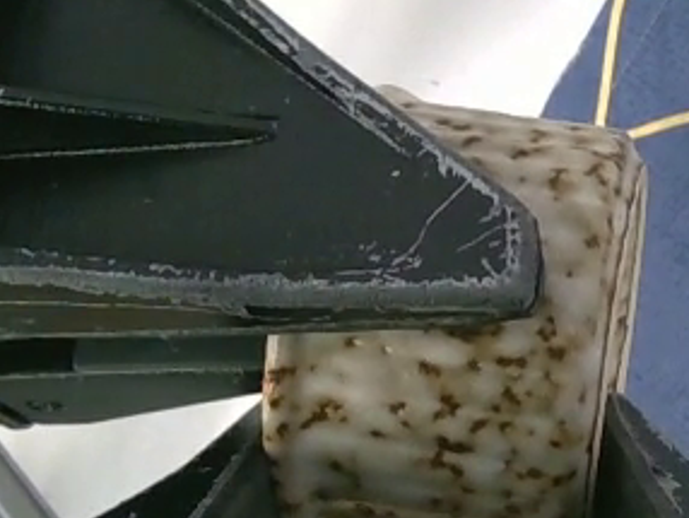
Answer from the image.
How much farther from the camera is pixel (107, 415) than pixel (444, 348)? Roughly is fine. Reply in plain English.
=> 0.03 m.
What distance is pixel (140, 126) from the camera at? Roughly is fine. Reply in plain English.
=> Maybe 0.12 m.
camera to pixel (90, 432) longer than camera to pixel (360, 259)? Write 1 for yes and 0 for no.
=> 1
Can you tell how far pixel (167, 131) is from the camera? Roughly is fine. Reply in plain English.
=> It's about 0.12 m away.
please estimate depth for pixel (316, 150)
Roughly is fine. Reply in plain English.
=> 0.11 m from the camera.
